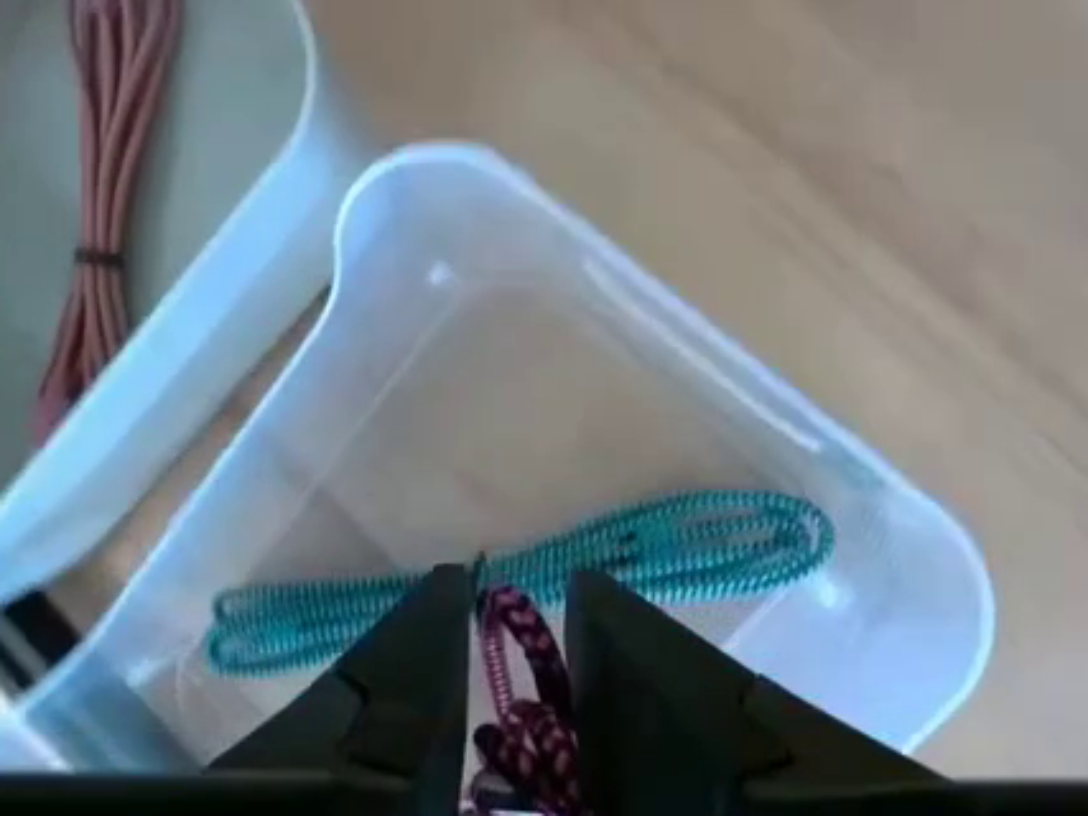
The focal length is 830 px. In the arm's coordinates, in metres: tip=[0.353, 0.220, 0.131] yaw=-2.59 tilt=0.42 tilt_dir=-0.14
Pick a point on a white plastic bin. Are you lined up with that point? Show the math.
White plastic bin: pixel (513, 393)
Going straight down, the gripper lands at: (637, 503)
Gap right in the picture ≈ -0.034 m
Gap up in the picture ≈ 0.029 m
Picture right, in the arm's axes = (cos(yaw), sin(yaw)) = (cos(-2.59), sin(-2.59)) = (-0.852, -0.524)
Picture up, in the arm's axes = (-sin(yaw), cos(yaw)) = (0.524, -0.852)
Move = gap right × picture right + gap up × picture up = -0.034 × (-0.852, -0.524) + 0.029 × (0.524, -0.852) = (0.044, -0.007) m
New position = tip + move = (0.353, 0.220) + (0.044, -0.007) = (0.397, 0.213) m
Length of the move = √(0.044² + (-0.007)²) = 0.045 m
Lined up (within 0.02 m)? 0.045 ≥ 0.02, so no
